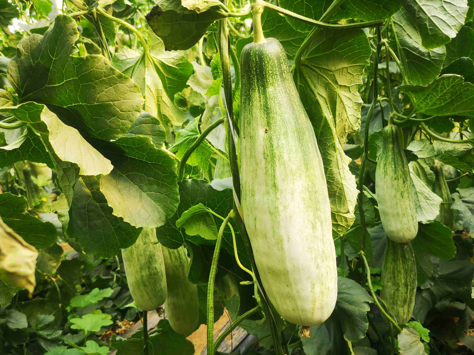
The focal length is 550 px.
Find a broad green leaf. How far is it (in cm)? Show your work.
Pixel: (334, 109)
Opposite edges: (331, 32), (339, 233)
Size in pixels = sqrt((339 - 331)^2 + (233 - 32)^2) = 201 px
Real size: about 26.4 cm
Depth = focal length * real size / size in pixels = 550 * 26.4 / 201 = 72.2 cm
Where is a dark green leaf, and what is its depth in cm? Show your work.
Pixel: (76, 85)
Opposite edges: (19, 44), (130, 122)
Size in pixels = sqrt((130 - 19)^2 + (122 - 44)^2) = 136 px
Real size: about 15.3 cm
Depth = focal length * real size / size in pixels = 550 * 15.3 / 136 = 61.9 cm
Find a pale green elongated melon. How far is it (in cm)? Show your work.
Pixel: (284, 190)
Opposite edges: (261, 42), (308, 323)
Size in pixels = sqrt((308 - 261)^2 + (323 - 42)^2) = 285 px
Real size: about 28.6 cm
Depth = focal length * real size / size in pixels = 550 * 28.6 / 285 = 55.2 cm
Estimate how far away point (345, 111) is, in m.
0.720
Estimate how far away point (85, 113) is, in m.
0.624
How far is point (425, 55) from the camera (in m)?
0.823
